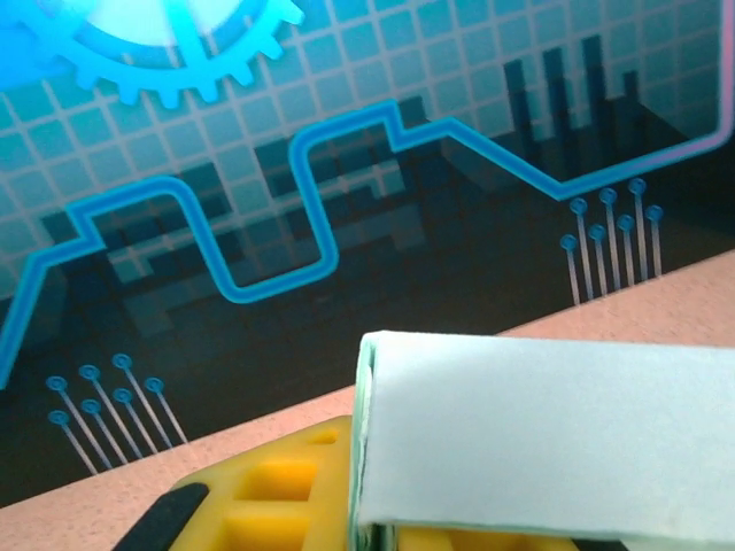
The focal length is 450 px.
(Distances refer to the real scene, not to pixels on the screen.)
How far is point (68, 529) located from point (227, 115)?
0.446 meters

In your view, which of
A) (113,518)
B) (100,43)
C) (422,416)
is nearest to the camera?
(422,416)

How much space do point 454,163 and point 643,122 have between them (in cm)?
21.9

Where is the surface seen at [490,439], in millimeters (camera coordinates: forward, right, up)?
(60, 17, -22)

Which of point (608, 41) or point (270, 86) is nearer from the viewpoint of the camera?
point (270, 86)

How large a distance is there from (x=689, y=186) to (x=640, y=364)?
57.8 centimetres

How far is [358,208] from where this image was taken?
0.472m

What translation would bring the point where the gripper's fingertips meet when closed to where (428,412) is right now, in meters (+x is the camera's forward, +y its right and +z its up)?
(-0.029, 0.008, 0.015)

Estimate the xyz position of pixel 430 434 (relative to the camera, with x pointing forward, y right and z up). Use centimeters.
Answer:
(6.2, 0.9, -2.2)

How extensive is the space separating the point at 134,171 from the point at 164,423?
285 millimetres

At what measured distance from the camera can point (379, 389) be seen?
67 mm

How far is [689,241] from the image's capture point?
54.4 cm

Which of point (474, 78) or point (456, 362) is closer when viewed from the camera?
point (456, 362)

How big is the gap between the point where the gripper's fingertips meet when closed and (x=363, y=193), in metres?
0.394

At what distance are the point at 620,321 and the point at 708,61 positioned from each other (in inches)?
11.62

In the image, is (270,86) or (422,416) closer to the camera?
(422,416)

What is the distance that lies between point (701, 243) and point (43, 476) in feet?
2.742

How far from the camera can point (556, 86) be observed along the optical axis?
18.19 inches

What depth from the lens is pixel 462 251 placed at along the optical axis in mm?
504

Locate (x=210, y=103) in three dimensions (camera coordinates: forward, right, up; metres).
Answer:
(0.420, -0.148, 0.162)

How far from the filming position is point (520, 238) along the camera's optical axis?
0.510 metres

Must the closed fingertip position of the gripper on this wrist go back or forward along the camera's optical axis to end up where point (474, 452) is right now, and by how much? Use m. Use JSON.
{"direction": "back", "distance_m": 0.033}

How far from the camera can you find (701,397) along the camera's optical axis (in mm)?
63

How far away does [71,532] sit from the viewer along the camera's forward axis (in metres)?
0.446

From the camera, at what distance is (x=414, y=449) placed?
61mm

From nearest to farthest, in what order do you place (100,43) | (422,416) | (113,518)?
(422,416) < (100,43) < (113,518)

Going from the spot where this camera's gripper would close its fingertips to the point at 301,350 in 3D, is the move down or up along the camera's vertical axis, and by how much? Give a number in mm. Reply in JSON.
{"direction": "down", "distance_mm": 53}
